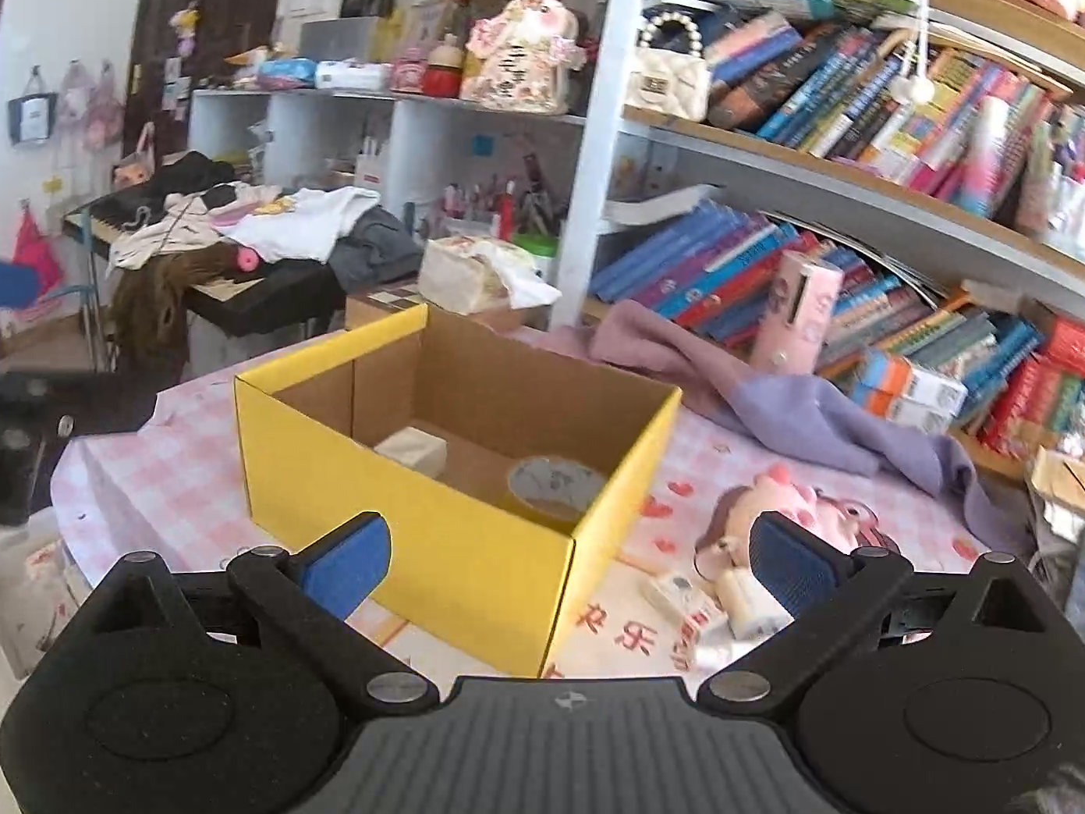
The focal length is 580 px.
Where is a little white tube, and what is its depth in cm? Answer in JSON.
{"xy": [742, 598], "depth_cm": 37.0}
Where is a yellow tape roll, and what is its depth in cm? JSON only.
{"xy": [554, 485], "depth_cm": 43.0}
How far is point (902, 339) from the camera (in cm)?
67.9
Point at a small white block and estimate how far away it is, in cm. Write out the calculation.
Position in the image: (414, 449)
Edge pixels: (387, 437), (445, 462)
Apparent span = √((445 − 387)² + (462 − 437)²) = 63 px
Physical span ≈ 5.1 cm
Depth = focal length × physical span ÷ apparent span = 580 × 5.1 ÷ 63 = 47.0 cm
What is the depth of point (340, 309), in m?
0.850
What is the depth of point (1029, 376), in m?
0.611
